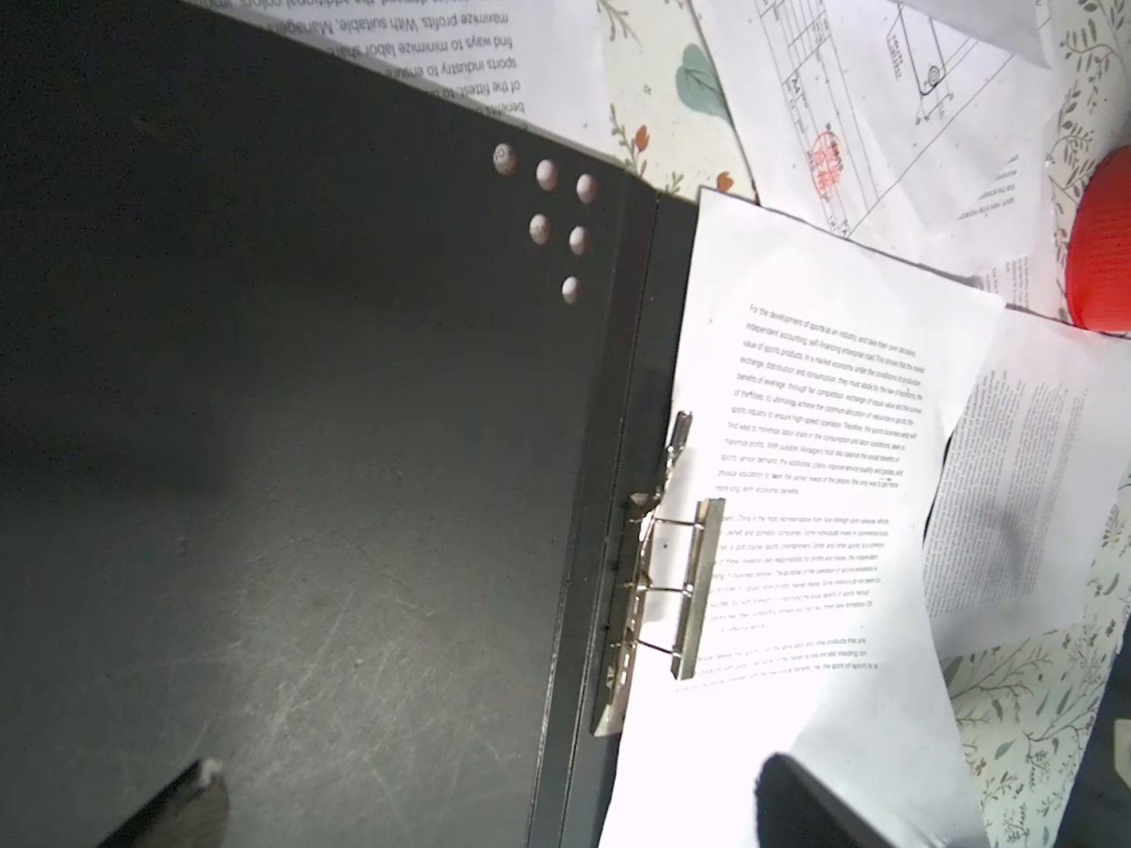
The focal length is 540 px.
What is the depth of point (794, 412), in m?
0.245
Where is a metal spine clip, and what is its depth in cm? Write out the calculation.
Position in the image: (646, 517)
Endpoints: (632, 572), (709, 583)
Apparent size = √((709 − 632)² + (583 − 572)²) = 78 px
Actual size ≈ 2.9 cm
Distance from the camera = focal length × actual size ÷ apparent size = 540 × 2.9 ÷ 78 = 20.1 cm
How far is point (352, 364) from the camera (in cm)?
15.5
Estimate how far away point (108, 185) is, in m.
0.124
